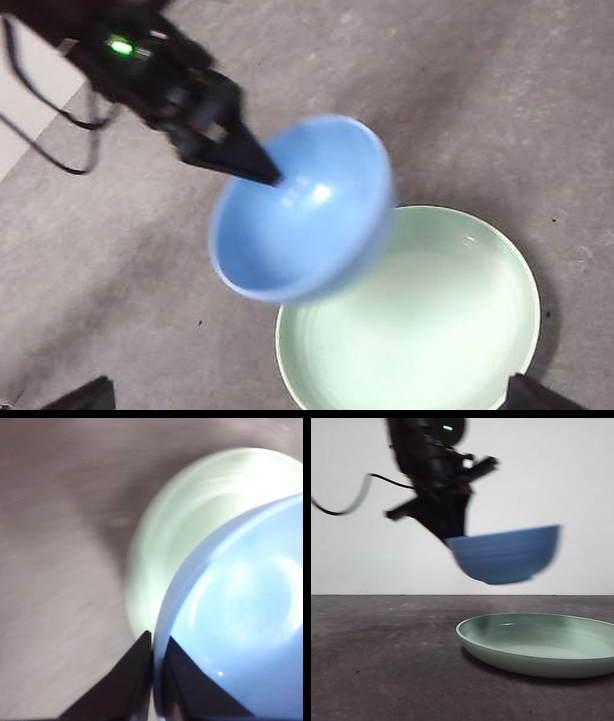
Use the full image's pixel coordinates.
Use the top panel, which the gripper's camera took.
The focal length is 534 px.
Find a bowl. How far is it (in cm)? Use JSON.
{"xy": [300, 211], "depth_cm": 41.6}
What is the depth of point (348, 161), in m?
0.39
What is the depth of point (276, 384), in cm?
43.5
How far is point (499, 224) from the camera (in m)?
0.44
